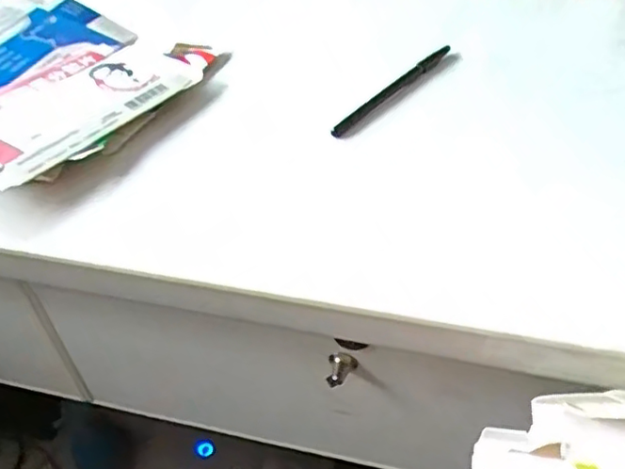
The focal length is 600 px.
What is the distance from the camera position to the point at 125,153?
41.2 centimetres

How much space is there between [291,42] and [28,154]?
0.328 m

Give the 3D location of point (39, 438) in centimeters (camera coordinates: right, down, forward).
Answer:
(-45.0, 33.5, 98.7)

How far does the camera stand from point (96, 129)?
1.308ft

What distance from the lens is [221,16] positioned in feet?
1.805

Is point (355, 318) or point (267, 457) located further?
point (267, 457)

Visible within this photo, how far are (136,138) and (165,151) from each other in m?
0.022

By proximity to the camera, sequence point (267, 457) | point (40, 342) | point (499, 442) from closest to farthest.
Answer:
point (499, 442) < point (40, 342) < point (267, 457)

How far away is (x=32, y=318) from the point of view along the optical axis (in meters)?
0.418

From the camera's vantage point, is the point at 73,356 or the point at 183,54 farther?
the point at 183,54

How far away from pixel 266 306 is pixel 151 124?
18.9 centimetres

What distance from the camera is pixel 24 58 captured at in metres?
0.457

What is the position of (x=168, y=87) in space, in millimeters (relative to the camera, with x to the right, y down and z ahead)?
(-108, -110, 448)

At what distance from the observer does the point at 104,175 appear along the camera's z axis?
1.292ft

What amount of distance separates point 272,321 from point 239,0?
0.376 meters

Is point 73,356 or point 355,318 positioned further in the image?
point 73,356

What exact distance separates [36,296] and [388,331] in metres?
0.228

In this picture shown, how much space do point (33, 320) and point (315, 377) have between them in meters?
0.202

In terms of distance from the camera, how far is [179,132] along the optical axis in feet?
1.420

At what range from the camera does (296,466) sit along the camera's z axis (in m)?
0.794

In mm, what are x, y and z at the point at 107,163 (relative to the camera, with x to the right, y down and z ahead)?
(-136, -47, 400)

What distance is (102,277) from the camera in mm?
335

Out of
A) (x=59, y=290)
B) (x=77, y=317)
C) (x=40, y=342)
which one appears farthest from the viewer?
(x=40, y=342)
